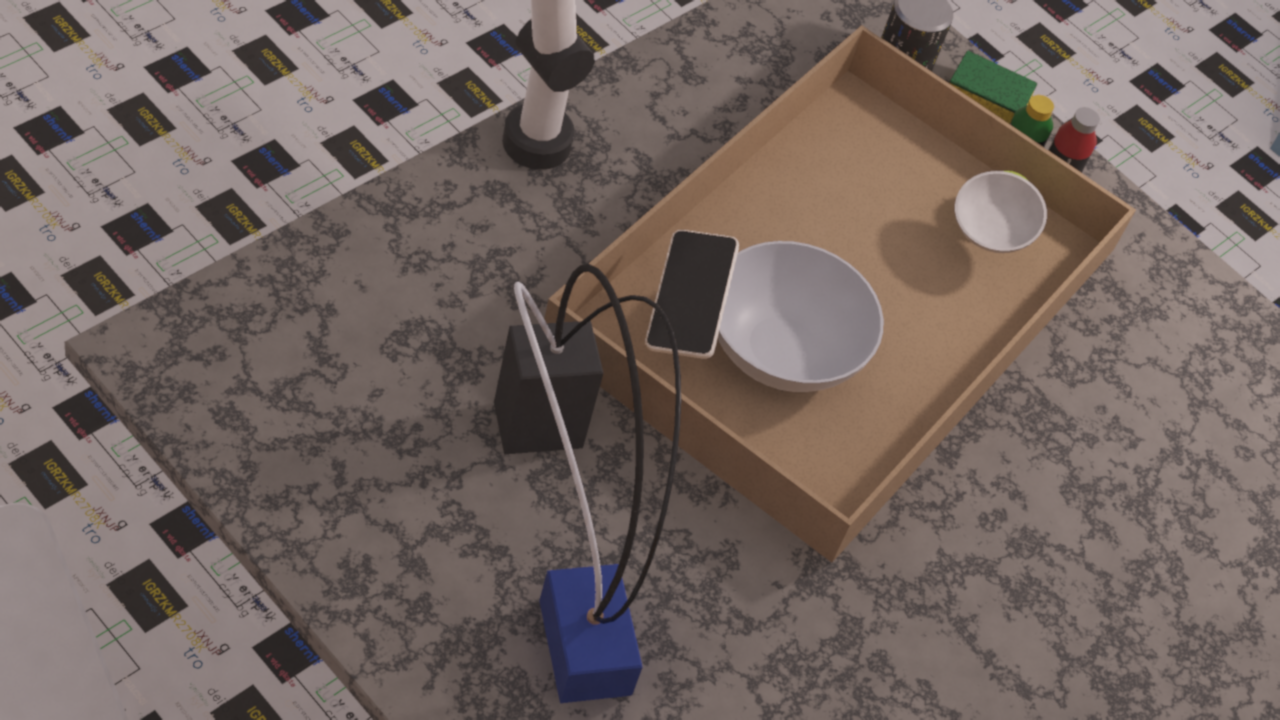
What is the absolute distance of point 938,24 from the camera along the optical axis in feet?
8.348

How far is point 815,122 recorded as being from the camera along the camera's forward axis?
256.3 cm

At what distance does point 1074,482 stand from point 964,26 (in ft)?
6.056

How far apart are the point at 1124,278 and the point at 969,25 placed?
1.583m

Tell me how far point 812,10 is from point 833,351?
21.51 inches

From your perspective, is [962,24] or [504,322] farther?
[962,24]

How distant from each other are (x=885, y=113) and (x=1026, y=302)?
0.311 m

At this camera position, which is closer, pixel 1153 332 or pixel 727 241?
pixel 727 241

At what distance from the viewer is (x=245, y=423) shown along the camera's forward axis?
2175mm

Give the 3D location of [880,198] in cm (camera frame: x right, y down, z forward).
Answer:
(28.5, -19.1, 250.8)

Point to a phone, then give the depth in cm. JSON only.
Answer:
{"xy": [693, 293], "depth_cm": 227.8}

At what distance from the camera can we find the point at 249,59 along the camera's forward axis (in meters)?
3.630

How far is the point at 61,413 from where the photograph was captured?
10.344 ft

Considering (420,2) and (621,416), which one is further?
(420,2)

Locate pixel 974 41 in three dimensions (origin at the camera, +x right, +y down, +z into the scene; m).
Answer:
(0.628, -0.598, 3.970)

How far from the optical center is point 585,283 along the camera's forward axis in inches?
90.30

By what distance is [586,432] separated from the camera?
86.70 inches

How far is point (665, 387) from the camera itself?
2202mm

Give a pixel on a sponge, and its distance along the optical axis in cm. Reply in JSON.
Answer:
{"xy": [992, 85], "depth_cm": 260.4}
